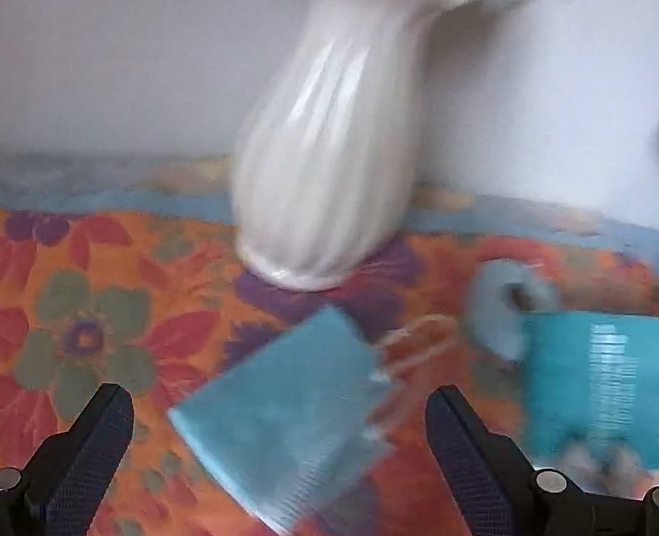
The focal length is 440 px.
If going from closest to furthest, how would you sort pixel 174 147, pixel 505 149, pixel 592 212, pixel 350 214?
pixel 350 214 → pixel 174 147 → pixel 505 149 → pixel 592 212

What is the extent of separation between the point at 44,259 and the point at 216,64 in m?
0.165

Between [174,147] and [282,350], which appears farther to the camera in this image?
[174,147]

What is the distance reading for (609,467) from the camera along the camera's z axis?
0.623ft

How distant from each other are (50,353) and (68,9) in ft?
0.689

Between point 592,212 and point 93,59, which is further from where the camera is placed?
point 592,212

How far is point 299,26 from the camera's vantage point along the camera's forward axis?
0.847 ft

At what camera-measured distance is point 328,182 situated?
18.7 cm

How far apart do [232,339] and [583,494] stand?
0.165 meters

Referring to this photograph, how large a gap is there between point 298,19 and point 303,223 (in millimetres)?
152

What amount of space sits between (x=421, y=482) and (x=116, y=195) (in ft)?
0.755

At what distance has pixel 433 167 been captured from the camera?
0.369 m

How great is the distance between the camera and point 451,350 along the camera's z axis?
0.235 meters

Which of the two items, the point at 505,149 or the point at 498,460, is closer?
the point at 498,460

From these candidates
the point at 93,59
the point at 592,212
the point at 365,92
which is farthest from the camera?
the point at 592,212

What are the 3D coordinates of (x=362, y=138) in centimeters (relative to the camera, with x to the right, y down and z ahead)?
(1.4, -5.4, 17.9)

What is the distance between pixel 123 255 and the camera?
0.703 ft

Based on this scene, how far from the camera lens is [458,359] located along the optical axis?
232 mm

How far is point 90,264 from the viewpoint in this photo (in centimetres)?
20.3

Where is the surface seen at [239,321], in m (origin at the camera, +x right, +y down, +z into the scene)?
(-0.044, 0.026, 0.210)

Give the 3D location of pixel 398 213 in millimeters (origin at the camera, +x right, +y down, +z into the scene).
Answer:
(35, -27, 218)

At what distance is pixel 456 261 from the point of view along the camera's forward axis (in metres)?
0.289

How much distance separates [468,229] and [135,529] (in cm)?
28.6
